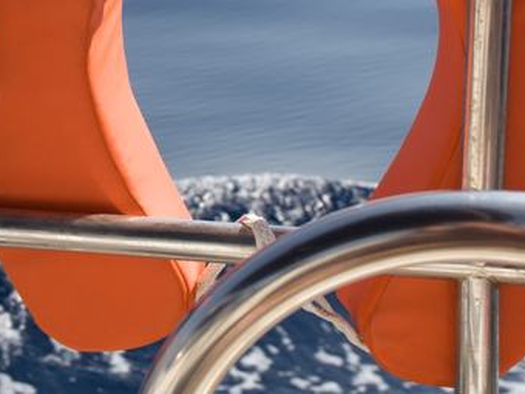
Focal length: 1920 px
> Next, the distance between the white rope at (308, 306) and point (23, 115).
Somewhere around 0.32 m.
> Which of point (510, 249) or point (23, 115) is the shorter distance from the camera?
Going with point (510, 249).
> Check: point (70, 190) nearer than 1 m to camera?
no
